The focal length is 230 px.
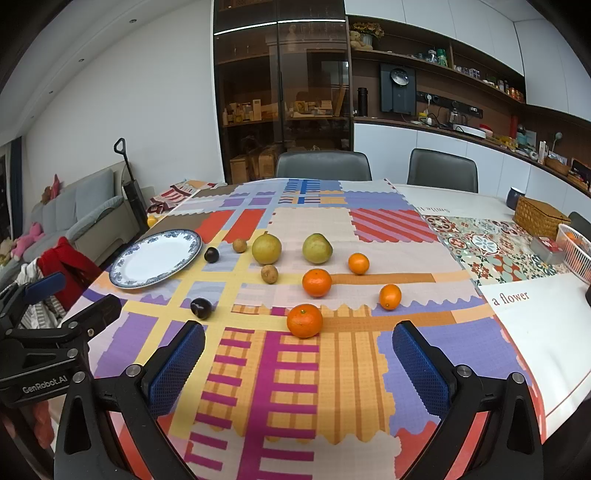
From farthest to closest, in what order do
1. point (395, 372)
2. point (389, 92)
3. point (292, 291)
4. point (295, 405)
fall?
point (389, 92) > point (292, 291) > point (395, 372) > point (295, 405)

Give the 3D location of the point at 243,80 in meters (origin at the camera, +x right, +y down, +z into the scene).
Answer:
(-0.368, -1.147, 1.145)

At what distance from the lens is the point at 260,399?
0.627 feet

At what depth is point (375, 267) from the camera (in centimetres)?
36.2

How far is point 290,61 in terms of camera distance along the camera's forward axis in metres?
1.011

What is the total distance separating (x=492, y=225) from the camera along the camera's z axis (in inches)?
19.37

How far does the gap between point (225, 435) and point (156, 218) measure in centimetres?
145.5

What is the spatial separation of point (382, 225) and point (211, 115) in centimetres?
164.6

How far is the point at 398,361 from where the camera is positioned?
21.7 centimetres

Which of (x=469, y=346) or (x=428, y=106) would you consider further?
(x=428, y=106)

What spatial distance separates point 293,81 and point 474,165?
3.717ft

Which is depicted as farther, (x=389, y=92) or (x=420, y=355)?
(x=389, y=92)

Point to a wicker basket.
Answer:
(539, 218)

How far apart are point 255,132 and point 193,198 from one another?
879mm

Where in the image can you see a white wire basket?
(576, 254)

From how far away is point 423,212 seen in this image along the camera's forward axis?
557 mm

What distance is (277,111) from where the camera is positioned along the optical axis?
3.880 feet

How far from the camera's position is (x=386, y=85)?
119.4cm

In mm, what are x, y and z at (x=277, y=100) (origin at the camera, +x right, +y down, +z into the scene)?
(-129, -931, 1150)

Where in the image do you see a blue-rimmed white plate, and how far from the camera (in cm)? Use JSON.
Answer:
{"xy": [122, 278], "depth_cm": 33.8}
